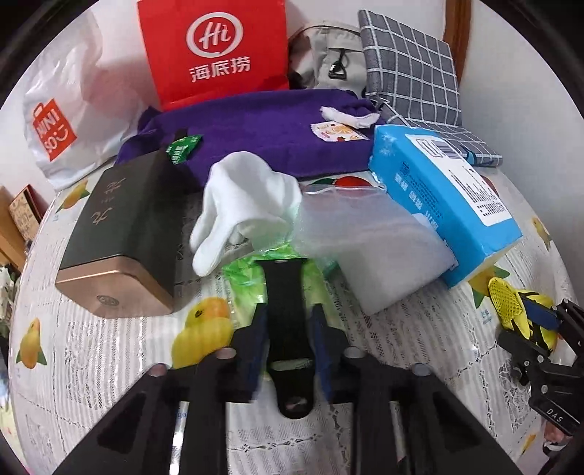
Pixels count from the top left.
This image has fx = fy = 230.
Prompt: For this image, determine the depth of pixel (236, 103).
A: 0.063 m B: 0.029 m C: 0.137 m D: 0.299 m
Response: D: 0.299 m

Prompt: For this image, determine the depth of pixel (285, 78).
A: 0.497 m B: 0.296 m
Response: B: 0.296 m

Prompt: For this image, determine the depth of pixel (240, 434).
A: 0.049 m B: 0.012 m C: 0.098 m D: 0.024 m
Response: C: 0.098 m

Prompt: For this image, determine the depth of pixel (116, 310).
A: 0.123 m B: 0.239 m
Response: A: 0.123 m

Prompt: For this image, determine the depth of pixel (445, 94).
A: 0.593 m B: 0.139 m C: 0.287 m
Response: C: 0.287 m

